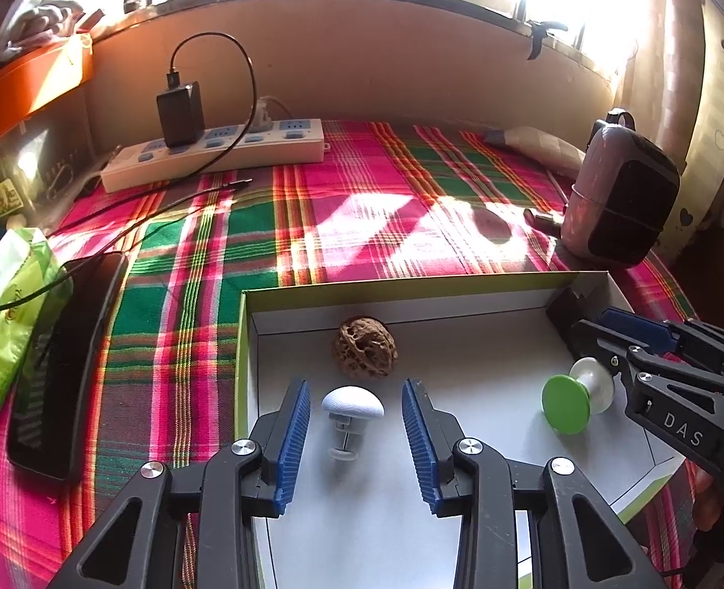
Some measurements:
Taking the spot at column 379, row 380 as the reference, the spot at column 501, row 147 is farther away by 24.2 cm.
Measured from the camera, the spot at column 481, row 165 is 34.1 cm away.
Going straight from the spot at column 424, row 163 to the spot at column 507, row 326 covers 21.6 cm.
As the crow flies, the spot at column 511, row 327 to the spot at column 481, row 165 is 24.8 cm.
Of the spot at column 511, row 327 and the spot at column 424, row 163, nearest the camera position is the spot at column 511, row 327.
